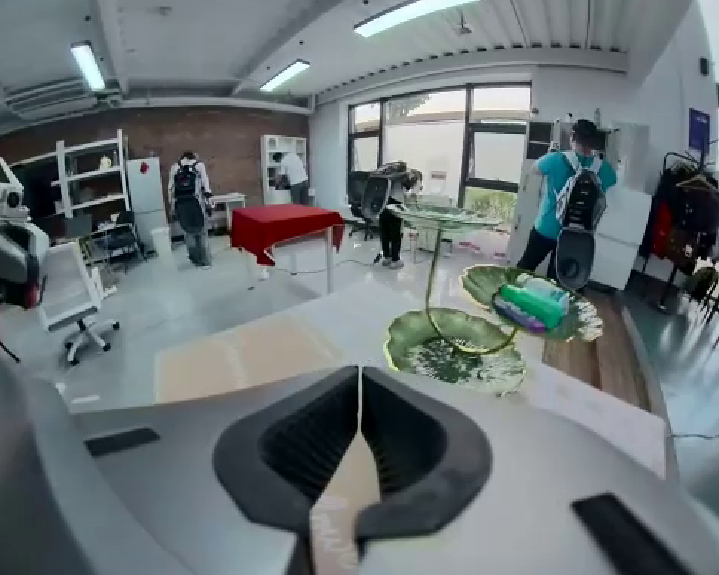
Q: Is it the case that the spot at pixel (232,238) is closer to the camera than the stand @ (458,348)? (Y/N)
A: N
Q: what's the real distance the stand @ (458,348) to the packets @ (535,306)
Answer in metres. Use a full sentence.
A: The distance of the stand @ (458,348) from the packets @ (535,306) is about 0.16 m.
Q: What is the depth value of the packets @ (535,306) in metres? Use a full sentence.
A: From where the picture was taken, the packets @ (535,306) are about 0.23 m away.
Q: Looking at this photo, what's the depth of the spot at pixel (329,110) in metres? Use a full sentence.
A: Along the camera's viewing axis, the spot at pixel (329,110) is 3.97 m out.
Q: is the spot at pixel (447,291) behind the spot at pixel (204,125) depth-wise
(Y/N)
A: N
Q: Could you figure out which of the spot at pixel (229,193) and the spot at pixel (403,275) is farther away? Use a full sentence.
A: Out of the spot at pixel (229,193) and the spot at pixel (403,275), the one further from the camera is the spot at pixel (229,193).
